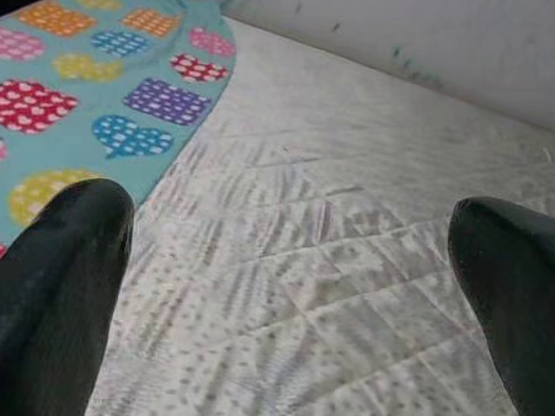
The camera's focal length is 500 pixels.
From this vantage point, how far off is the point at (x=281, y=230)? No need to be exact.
0.70 metres.
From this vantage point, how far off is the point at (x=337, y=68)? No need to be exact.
1.31 metres.
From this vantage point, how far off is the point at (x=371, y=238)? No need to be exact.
0.75 metres.
